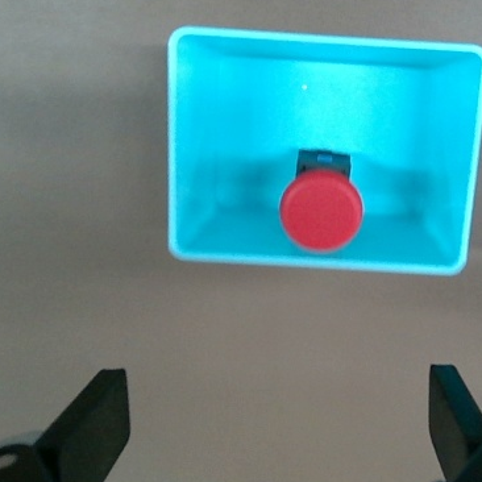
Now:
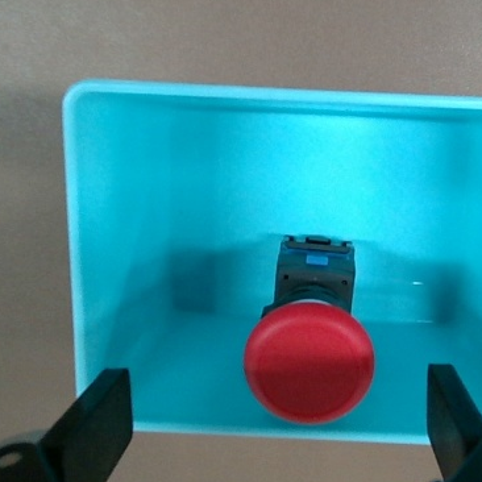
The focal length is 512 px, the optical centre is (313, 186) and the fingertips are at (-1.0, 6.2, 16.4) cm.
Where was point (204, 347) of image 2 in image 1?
[244, 223]
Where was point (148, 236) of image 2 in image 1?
[208, 142]
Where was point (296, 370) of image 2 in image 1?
[312, 215]
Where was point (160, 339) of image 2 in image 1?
[214, 216]
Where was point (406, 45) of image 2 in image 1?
[388, 13]
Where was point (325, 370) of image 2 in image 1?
[331, 215]
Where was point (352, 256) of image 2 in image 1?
[348, 159]
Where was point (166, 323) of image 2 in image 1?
[217, 208]
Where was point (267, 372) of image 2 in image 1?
[295, 216]
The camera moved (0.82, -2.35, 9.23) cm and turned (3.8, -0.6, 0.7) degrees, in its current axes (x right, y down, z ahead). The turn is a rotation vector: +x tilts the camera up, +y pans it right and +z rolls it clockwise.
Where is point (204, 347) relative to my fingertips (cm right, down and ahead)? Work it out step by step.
In image 1: (244, 223)
Lens distortion: small
Corrected for the turn = (244, 223) rotated by (-3.8, 0.6, -0.7) degrees = (250, 258)
Parallax in y = 258 - 347 = -89 px
Pixels from centre = 258 - 186 = 72 px
Depth = (focal length × move down - pixels from centre × move ahead) / parallax = (512 × (-2.35) - 72 × 9.23) / (-89) = (-1203.2 - 664.56) / (-89) = -1867.76 / (-89) = 21.0 cm
Right of the camera = (x - centre x) × depth / focal length = (204 - 313) × 21.0 / 512 = -4.5 cm
Down from the camera = (y - centre y) × depth / focal length = (347 - 186) × 21.0 / 512 = 6.6 cm
Offset = (right, down, depth) - fingertips = (-4.5, 6.6, 21.0) - (-1.0, 6.2, 16.4) = (-3.5, 0.4, 4.6) cm
Is that point where the fingertips would close? no
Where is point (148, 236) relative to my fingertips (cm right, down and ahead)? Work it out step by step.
In image 1: (208, 142)
Lens distortion: small
Corrected for the turn = (208, 142) rotated by (-3.8, 0.6, -0.7) degrees = (214, 177)
Parallax in x = 214 - 148 = 66 px
Pixels from centre = 214 - 313 = -99 px
Depth = (focal length × move right - pixels from centre × move ahead) / parallax = (512 × 0.82 - (-99) × 9.23) / 66 = (419.84 - (-913.77)) / 66 = 1333.61 / 66 = 20.2 cm
Right of the camera = (x - centre x) × depth / focal length = (148 - 313) × 20.2 / 512 = -6.5 cm
Down from the camera = (y - centre y) × depth / focal length = (236 - 186) × 20.2 / 512 = 2.0 cm
Offset = (right, down, depth) - fingertips = (-6.5, 2.0, 20.2) - (-1.0, 6.2, 16.4) = (-5.5, -4.2, 3.8) cm
Is that point where the fingertips would close? no
